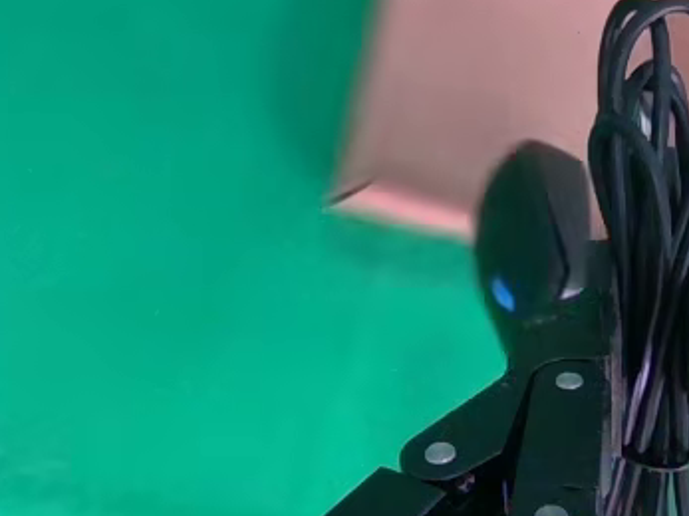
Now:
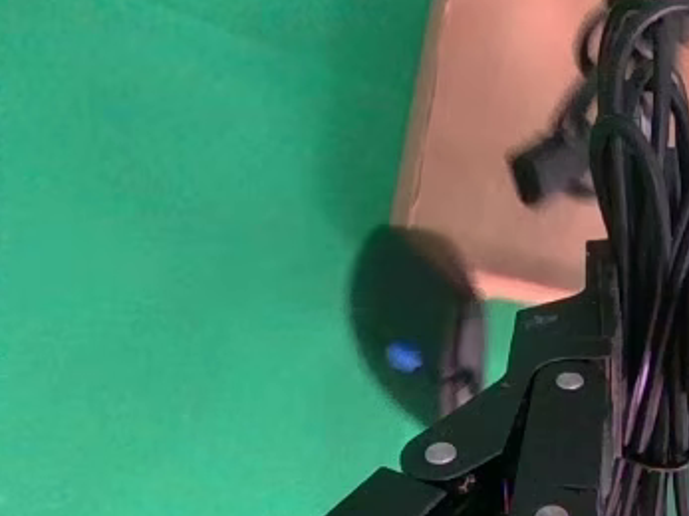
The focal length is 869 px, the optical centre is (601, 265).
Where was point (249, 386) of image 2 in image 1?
[198, 308]
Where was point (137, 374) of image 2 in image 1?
[88, 291]
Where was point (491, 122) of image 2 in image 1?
[448, 62]
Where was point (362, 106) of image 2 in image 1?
[319, 40]
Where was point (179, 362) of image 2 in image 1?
[130, 282]
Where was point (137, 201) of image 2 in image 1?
[92, 123]
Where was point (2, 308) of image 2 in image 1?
out of view
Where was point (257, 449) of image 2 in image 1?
[205, 370]
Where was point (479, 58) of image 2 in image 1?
out of view
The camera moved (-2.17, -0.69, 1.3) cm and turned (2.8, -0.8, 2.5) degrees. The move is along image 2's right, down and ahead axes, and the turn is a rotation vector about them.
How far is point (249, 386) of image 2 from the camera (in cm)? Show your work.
In image 1: (198, 308)
Lens distortion: small
With the camera's turn undone = (198, 308) rotated by (-2.8, 0.8, -2.5) degrees = (214, 368)
Parallax in x = 214 - 249 = -35 px
Pixels from centre = 214 - 601 = -387 px
Depth = (focal length * move right - pixels from centre * move ahead) / parallax = (869 * (-2.17) - (-387) * 1.3) / (-35) = (-1885.73 - (-503.1)) / (-35) = -1382.63 / (-35) = 39.5 cm
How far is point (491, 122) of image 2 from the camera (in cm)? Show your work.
In image 1: (448, 62)
Lens distortion: small
With the camera's turn undone = (448, 62) rotated by (-2.8, 0.8, -2.5) degrees = (454, 113)
Parallax in x = 454 - 491 = -37 px
Pixels from centre = 454 - 601 = -147 px
Depth = (focal length * move right - pixels from centre * move ahead) / parallax = (869 * (-2.17) - (-147) * 1.3) / (-37) = (-1885.73 - (-191.1)) / (-37) = -1694.63 / (-37) = 45.8 cm
